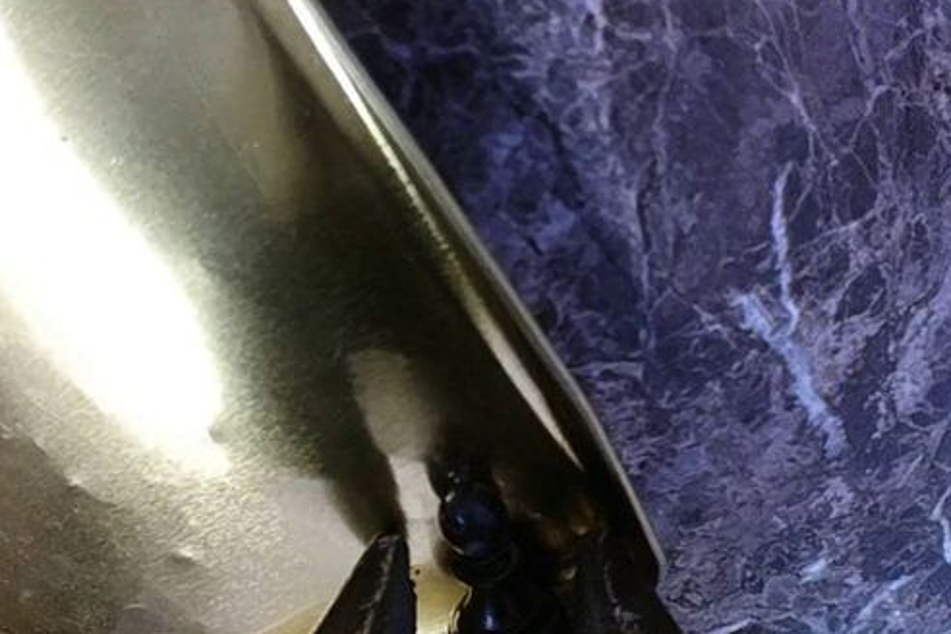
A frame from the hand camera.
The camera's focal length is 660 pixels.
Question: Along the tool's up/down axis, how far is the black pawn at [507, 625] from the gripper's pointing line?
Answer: Down 7mm.

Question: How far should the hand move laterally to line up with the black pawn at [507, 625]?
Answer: Right 2mm.

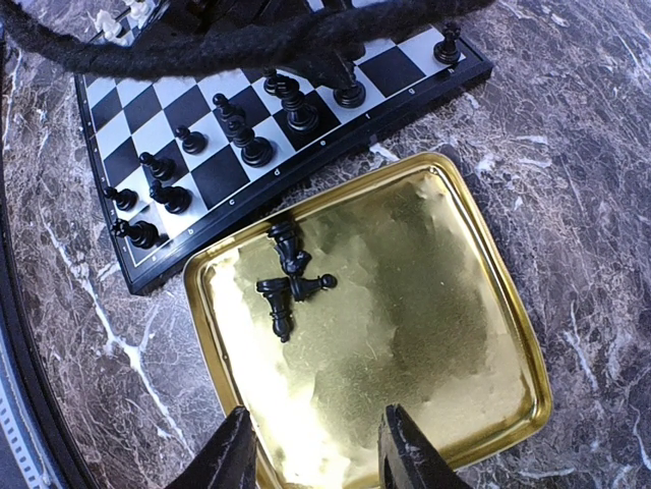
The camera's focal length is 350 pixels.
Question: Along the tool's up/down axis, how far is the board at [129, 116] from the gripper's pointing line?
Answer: Up 77mm.

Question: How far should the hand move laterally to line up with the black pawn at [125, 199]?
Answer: Left 129mm.

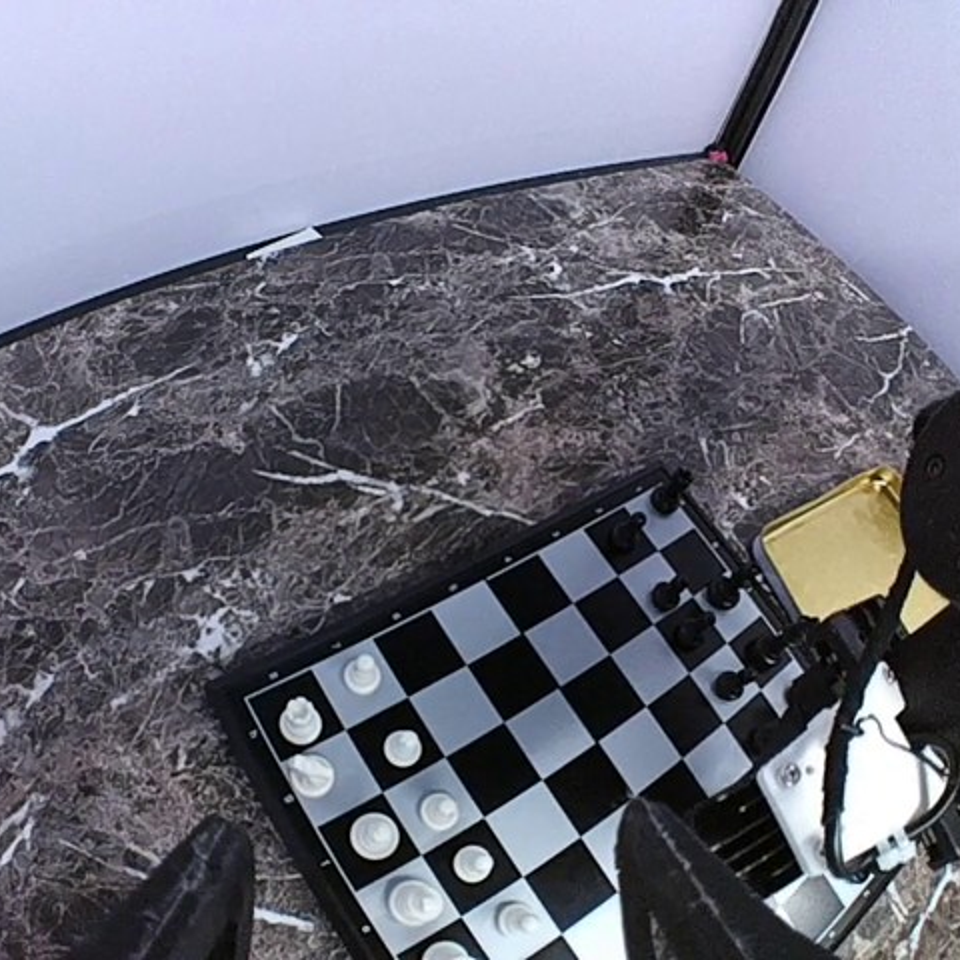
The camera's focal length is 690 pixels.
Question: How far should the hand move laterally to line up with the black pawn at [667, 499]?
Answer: Right 133mm.

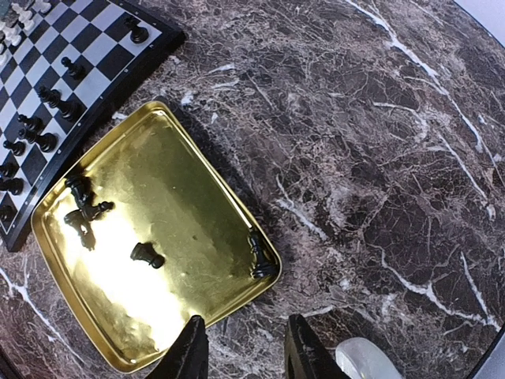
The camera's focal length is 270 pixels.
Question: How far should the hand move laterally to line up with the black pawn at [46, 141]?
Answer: Left 181mm.

